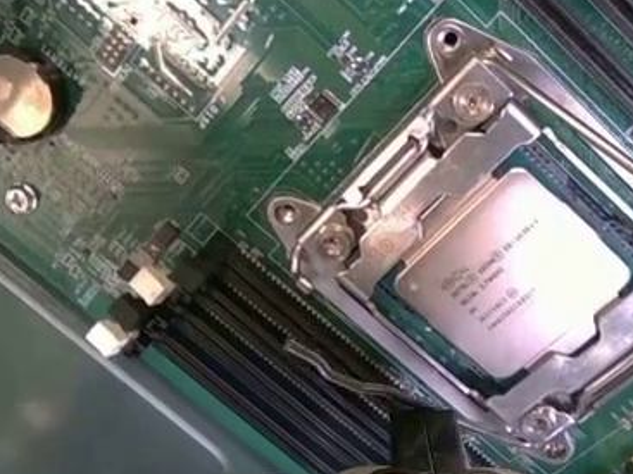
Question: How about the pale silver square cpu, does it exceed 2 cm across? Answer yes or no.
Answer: Yes

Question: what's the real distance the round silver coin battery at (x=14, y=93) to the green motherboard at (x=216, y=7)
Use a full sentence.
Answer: Taking depth into account, the round silver coin battery and the green motherboard are 5.4 cm apart.

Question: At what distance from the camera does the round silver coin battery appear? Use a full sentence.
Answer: The round silver coin battery sits 16.0 cm from the camera.

